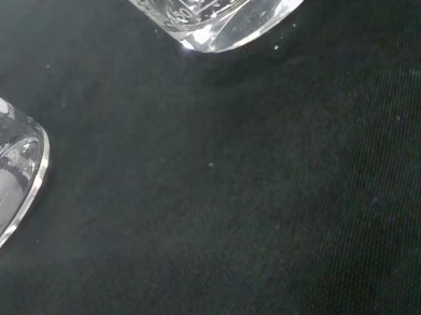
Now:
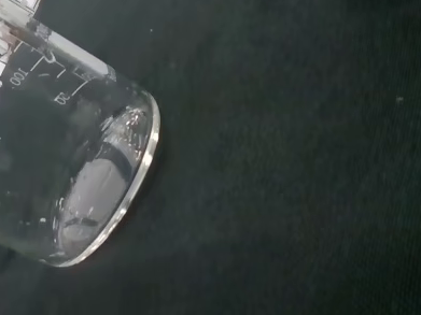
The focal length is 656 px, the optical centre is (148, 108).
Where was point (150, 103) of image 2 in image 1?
[42, 136]
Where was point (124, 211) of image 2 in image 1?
[14, 227]
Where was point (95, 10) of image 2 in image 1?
[2, 33]
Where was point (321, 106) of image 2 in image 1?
[165, 160]
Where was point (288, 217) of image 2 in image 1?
[133, 242]
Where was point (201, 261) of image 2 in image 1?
[70, 271]
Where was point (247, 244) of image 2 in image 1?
[103, 260]
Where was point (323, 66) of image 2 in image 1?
[170, 128]
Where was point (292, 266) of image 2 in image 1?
[131, 277]
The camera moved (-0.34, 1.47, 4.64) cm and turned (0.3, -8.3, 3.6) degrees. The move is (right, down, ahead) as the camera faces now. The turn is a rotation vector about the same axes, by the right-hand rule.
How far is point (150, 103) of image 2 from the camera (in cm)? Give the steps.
Same point in image 1: (42, 136)
Lens distortion: small
Without the rotation = (42, 136) rotated by (-0.3, 8.3, -3.6) degrees = (140, 143)
Shift in y = 143 - 103 = 40 px
Pixels from centre = 143 - 108 = 35 px
Depth = (focal length * move down - pixels from centre * move ahead) / shift = (656 * 1.47 - 35 * 4.64) / 40 = (964.32 - 162.4) / 40 = 801.92 / 40 = 20.0 cm
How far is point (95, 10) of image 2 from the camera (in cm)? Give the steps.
Same point in image 1: (2, 33)
Lens distortion: small
Without the rotation = (2, 33) rotated by (-0.3, 8.3, -3.6) degrees = (95, 44)
Shift in y = 44 - 10 = 34 px
Pixels from centre = 44 - 108 = -64 px
Depth = (focal length * move down - pixels from centre * move ahead) / shift = (656 * 1.47 - (-64) * 4.64) / 34 = (964.32 - (-296.96)) / 34 = 1261.28 / 34 = 37.1 cm
